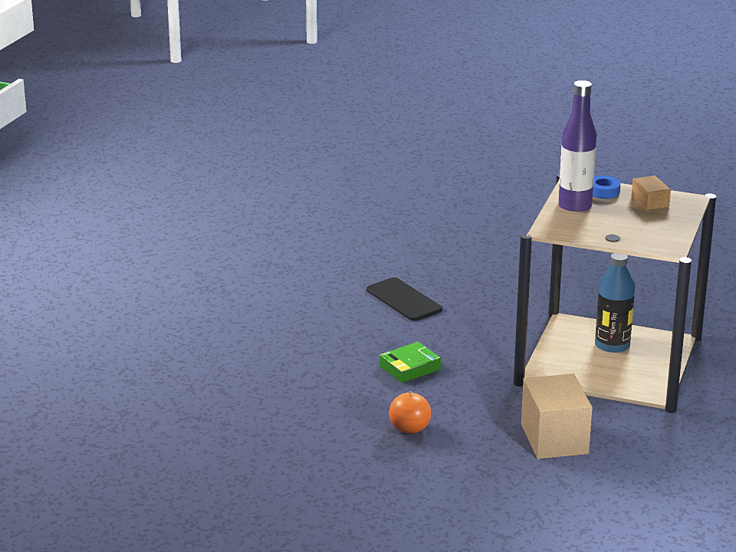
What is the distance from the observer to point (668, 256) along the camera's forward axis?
117.43 inches

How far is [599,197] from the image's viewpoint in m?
3.184

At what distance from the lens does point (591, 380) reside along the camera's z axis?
3.184 m

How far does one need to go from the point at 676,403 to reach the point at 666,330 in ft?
0.911

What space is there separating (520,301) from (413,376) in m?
0.251

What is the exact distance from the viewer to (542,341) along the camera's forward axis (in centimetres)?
330.9

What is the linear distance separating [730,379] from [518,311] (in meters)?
0.421

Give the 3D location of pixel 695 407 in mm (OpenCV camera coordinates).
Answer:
(579, 232, 3119)

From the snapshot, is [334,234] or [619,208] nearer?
[619,208]

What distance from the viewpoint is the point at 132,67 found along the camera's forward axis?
15.016 feet

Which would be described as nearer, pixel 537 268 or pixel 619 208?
pixel 619 208

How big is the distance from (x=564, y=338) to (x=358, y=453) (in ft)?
1.776

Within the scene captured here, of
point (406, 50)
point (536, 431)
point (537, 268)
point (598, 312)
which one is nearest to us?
point (536, 431)

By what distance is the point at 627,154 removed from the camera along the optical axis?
4.092 meters

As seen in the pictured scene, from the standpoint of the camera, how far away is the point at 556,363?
323.9 centimetres

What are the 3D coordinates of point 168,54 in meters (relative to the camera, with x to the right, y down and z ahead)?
(-0.527, -0.586, 4.661)

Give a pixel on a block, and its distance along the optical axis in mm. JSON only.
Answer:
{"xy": [651, 192], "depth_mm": 3125}

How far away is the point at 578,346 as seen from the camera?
3294mm
